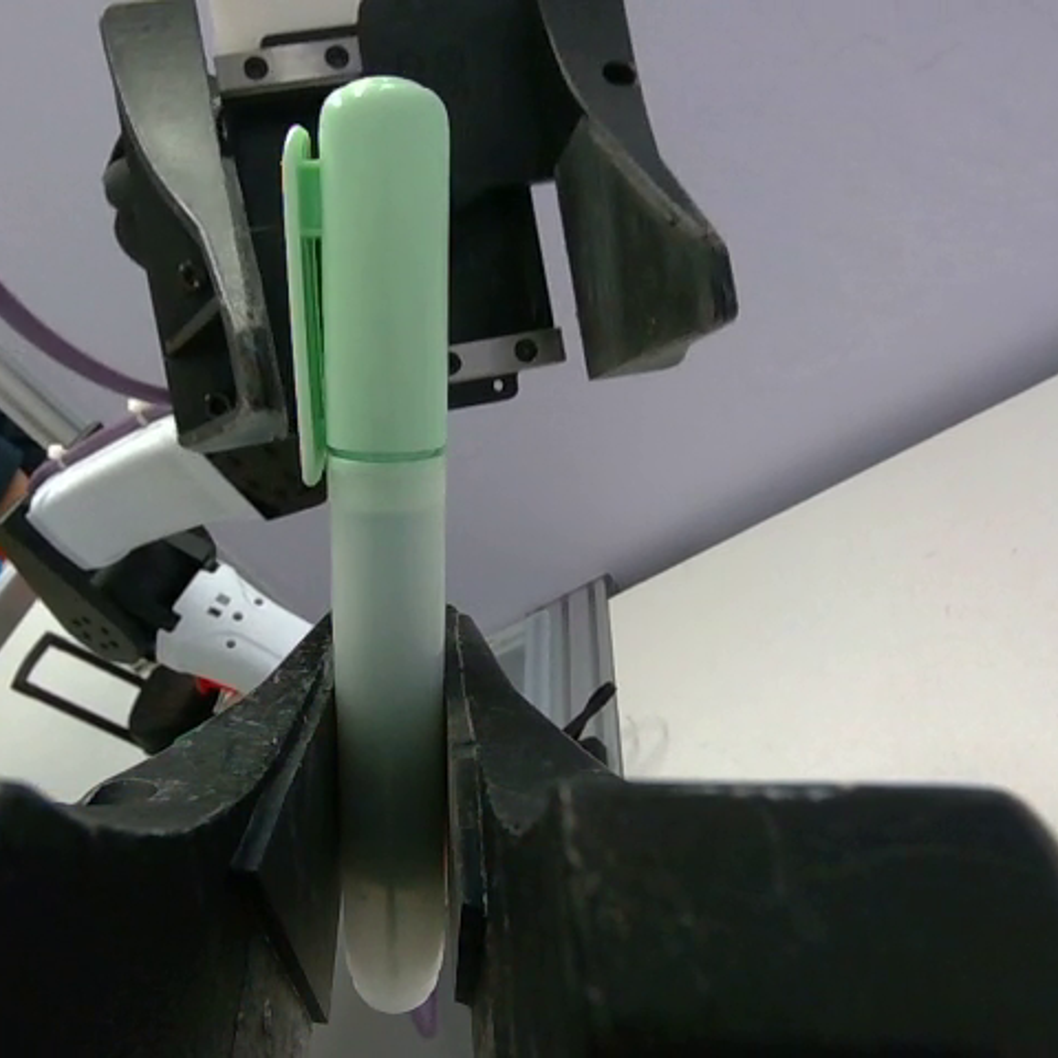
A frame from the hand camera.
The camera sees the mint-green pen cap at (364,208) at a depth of 9.2cm.
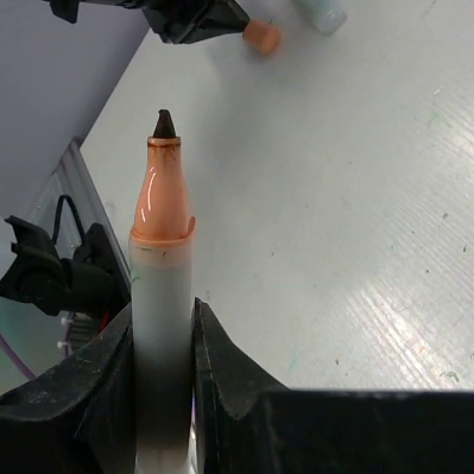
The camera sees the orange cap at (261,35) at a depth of 44.9cm.
